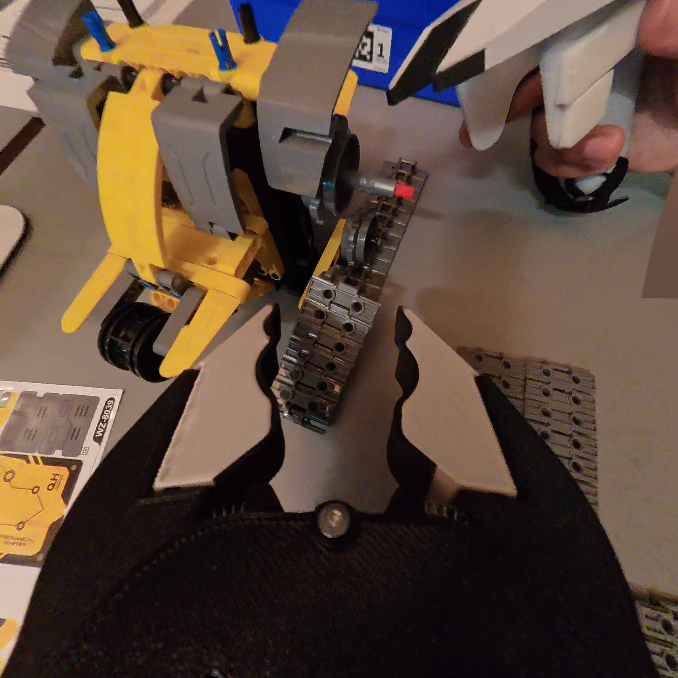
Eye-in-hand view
**Question:** Of the toy truck model seen at (x=190, y=175) and the table seen at (x=496, y=264), which one is farther from the camera?
**Answer:** My answer is the table.

**Question:** Is the track strip seen at (x=330, y=352) more distant from the camera than 10 inches? Answer yes or no.
**Answer:** No

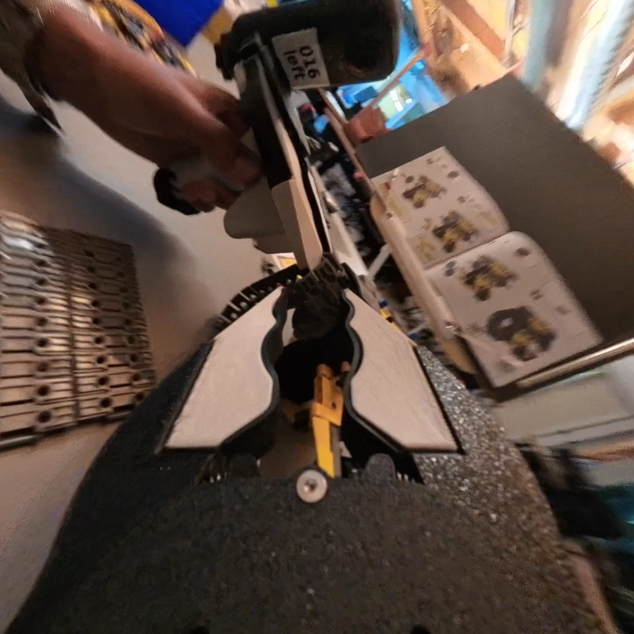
**Question:** Of the stand seen at (x=528, y=145) and point (x=211, y=627), which one is farther from the camera?
**Answer:** My answer is the stand seen at (x=528, y=145).

**Question:** Is point (x=606, y=624) more distant from the camera than 25 inches? Answer yes or no.
**Answer:** Yes

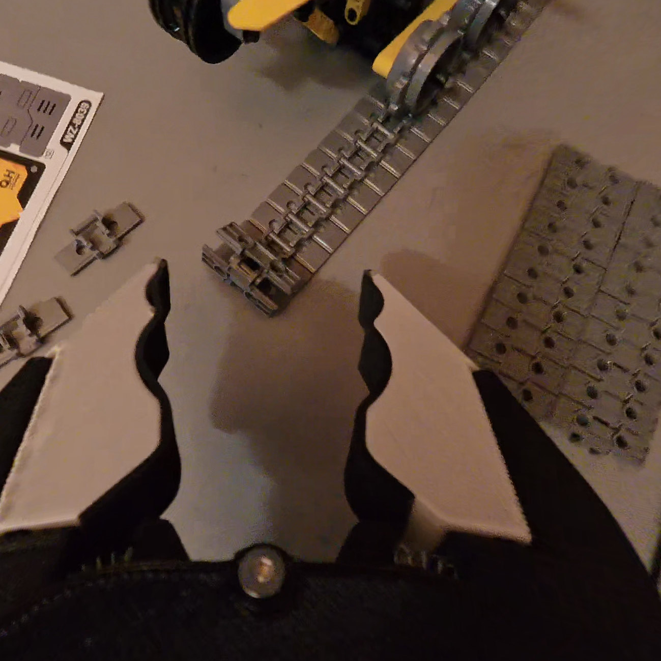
**Question:** Of point (x=79, y=339) and the plates seen at (x=594, y=299), which one is farther from the camera?
**Answer:** My answer is the plates seen at (x=594, y=299).

**Question:** Is the track seen at (x=335, y=194) more distant from the camera than 3.5 inches? Answer yes or no.
**Answer:** Yes

